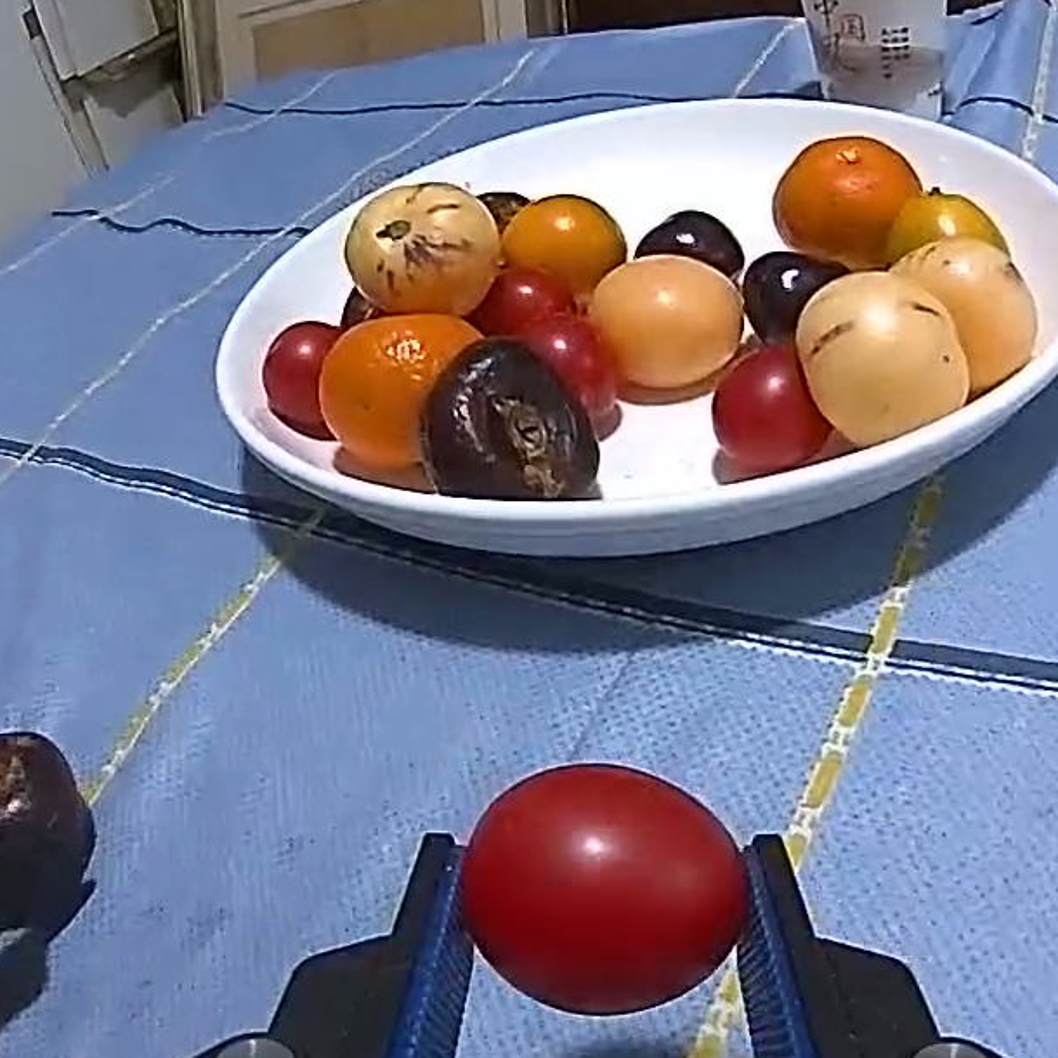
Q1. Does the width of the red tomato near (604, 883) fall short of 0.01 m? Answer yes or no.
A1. No

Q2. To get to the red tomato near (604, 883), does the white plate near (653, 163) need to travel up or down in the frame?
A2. Down

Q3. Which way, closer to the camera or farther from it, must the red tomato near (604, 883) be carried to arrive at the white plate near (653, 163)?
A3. Farther

